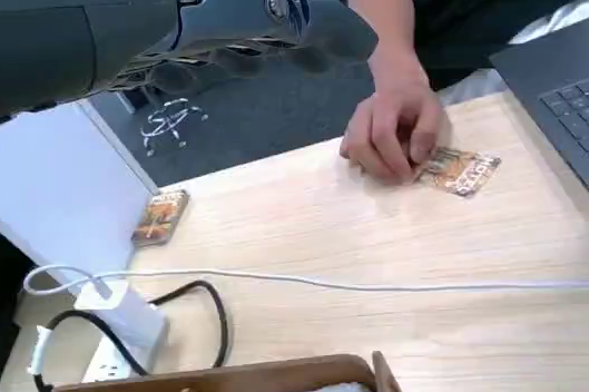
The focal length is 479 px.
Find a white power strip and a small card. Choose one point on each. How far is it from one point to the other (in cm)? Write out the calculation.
White power strip: at (108, 365), depth ≈ 41.9 cm
Small card: at (461, 172), depth ≈ 41.9 cm
Gap in the image plane ≈ 35.5 cm
Depth gap = 41.9 − 41.9 = 0.0 cm
Distance = √(gap in the image plane² + depth gap²) = √(35.5² + 0.0²) = 35.5 cm
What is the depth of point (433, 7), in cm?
65.7
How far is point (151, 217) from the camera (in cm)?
57.5
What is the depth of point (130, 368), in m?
0.41
